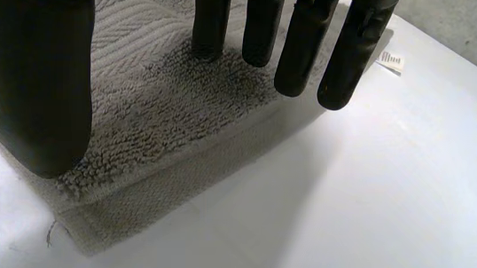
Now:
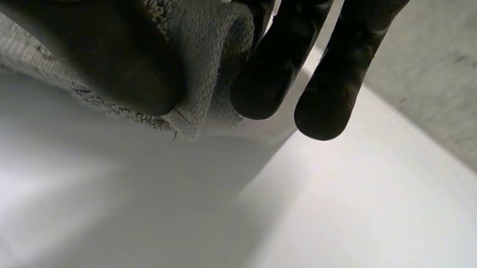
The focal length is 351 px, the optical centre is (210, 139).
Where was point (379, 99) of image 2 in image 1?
[438, 44]
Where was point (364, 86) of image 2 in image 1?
[423, 32]
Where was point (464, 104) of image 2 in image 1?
out of view
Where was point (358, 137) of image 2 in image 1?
[424, 82]
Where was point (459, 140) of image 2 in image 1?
out of view
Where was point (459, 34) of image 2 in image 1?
out of view
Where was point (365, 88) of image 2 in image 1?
[424, 34]
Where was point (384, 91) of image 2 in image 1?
[445, 36]
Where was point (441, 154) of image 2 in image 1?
out of view
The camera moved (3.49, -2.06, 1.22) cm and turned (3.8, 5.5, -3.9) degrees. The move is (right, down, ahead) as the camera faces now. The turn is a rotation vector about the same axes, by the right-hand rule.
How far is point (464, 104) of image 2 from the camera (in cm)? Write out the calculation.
In image 1: out of view, so can't triangulate
Depth: about 49.3 cm
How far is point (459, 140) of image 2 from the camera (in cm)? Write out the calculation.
In image 1: out of view, so can't triangulate
Depth: about 50.8 cm
